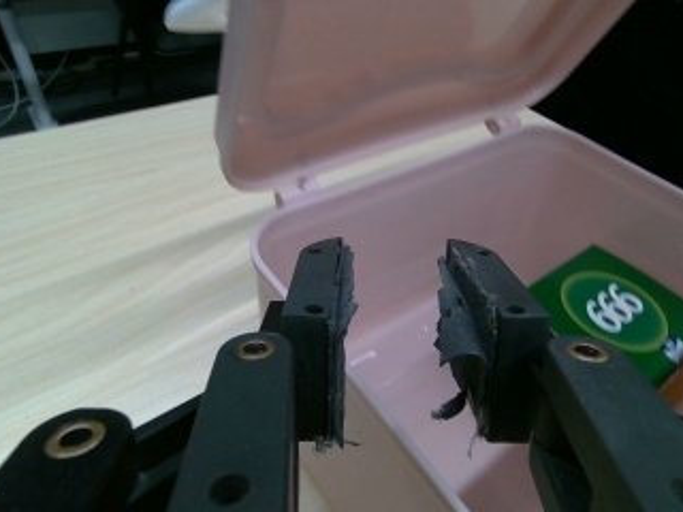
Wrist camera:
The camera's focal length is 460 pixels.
Along the viewing direction, how far away is the surface at (146, 263), in cm?
Answer: 34.4 cm
Is the pink box at (588, 201) more than 16 cm from where the picture was taken? Return a boolean.
Answer: true
the camera and the surface at (242, 90) more than 10 cm apart? Return a boolean.
Answer: true
How distant is the surface at (400, 69) from the pink box at (588, 201), in cm?
Answer: 15.6 cm
Identify whichever of the surface at (321, 84) and the surface at (139, 205) lies farther from the camera.
Answer: the surface at (139, 205)
I'm trying to figure out if the surface at (400, 69) or the surface at (67, 152) is closer to the camera. Which?
Answer: the surface at (400, 69)
Estimate the camera's range to the surface at (3, 449). (Unit: cm)
Answer: 24.2 cm
